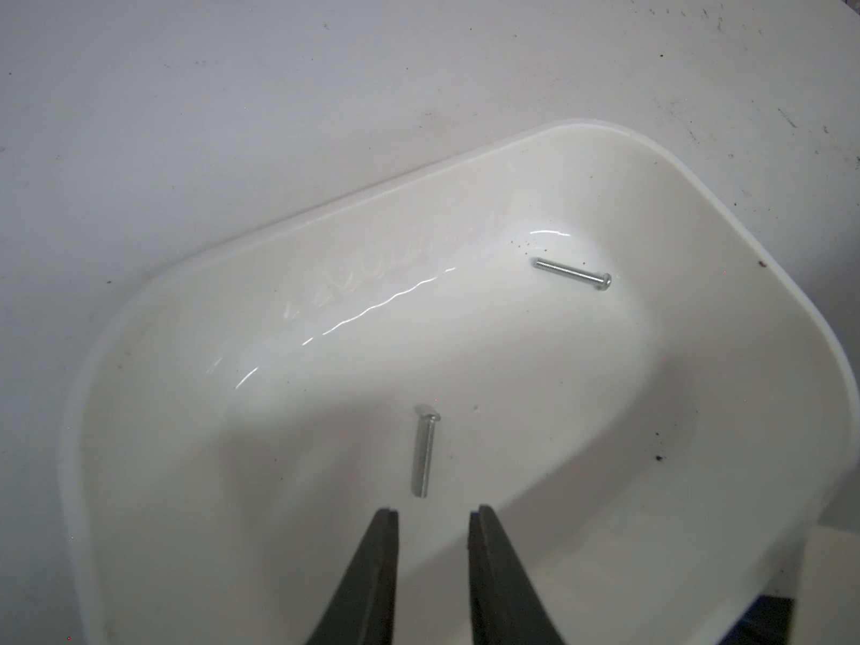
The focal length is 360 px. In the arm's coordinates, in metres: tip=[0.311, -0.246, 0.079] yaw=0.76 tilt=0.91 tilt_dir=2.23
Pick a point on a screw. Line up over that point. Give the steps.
Screw: at (594, 278)
Going straight down, the gripper lands at: (415, 510)
Gap right in the image ≈ 0.101 m
Gap up in the image ≈ 0.112 m
Image right, in the arm's axes = (cos(yaw), sin(yaw)) = (cos(0.76), sin(0.76)) = (0.725, 0.689)
Image up, in the arm's axes = (-sin(yaw), cos(yaw)) = (-0.689, 0.725)
Move = gap right × image right + gap up × image up = 0.101 × (0.725, 0.689) + 0.112 × (-0.689, 0.725) = (-0.004, 0.151) m
New position = tip + move = (0.311, -0.246) + (-0.004, 0.151) = (0.307, -0.095) m
Length of the move = √((-0.004)² + 0.151²) = 0.151 m
Already lined up (within 0.02 m)? 0.151 ≥ 0.02, so no
